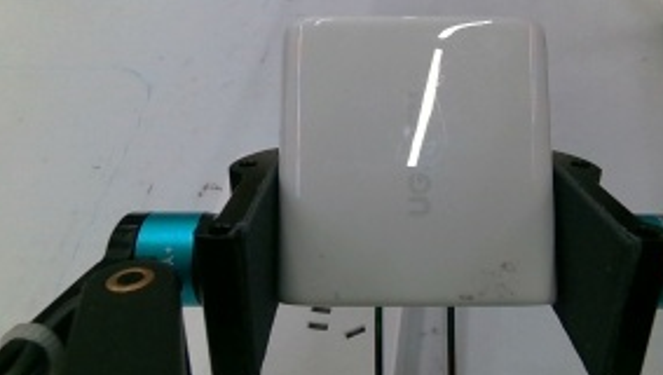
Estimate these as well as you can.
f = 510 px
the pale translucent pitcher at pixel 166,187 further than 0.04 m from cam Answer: No pale translucent pitcher visible
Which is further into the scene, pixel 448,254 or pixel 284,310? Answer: pixel 284,310
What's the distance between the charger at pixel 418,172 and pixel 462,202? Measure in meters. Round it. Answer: 0.01
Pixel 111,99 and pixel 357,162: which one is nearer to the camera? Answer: pixel 357,162
